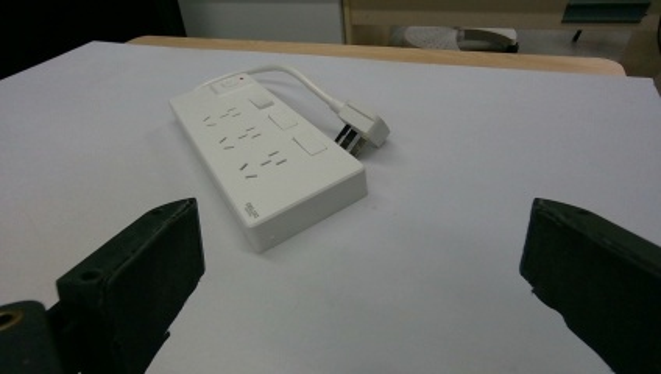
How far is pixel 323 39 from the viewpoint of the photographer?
5.064 feet

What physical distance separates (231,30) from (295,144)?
166.4 centimetres

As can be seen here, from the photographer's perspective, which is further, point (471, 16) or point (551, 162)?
point (471, 16)

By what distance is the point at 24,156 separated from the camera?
1.085 ft

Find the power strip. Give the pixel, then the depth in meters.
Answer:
(259, 156), 0.245 meters

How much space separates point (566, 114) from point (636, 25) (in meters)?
1.267

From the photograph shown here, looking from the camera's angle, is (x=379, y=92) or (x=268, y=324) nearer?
(x=268, y=324)

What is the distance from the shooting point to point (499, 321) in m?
0.164

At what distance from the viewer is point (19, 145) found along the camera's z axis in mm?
348

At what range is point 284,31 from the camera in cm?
158.4

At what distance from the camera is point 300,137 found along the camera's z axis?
25.7cm

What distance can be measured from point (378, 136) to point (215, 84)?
0.188 meters

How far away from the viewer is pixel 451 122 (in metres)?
0.296

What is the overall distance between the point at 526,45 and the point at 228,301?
7.223ft

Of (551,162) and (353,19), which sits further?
(353,19)

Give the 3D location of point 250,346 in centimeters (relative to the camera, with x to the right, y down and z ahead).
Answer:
(-4.0, 8.0, 16.8)

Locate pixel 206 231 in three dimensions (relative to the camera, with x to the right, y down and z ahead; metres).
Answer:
(-0.083, 0.030, 0.229)

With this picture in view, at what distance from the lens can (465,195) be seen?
0.229 m
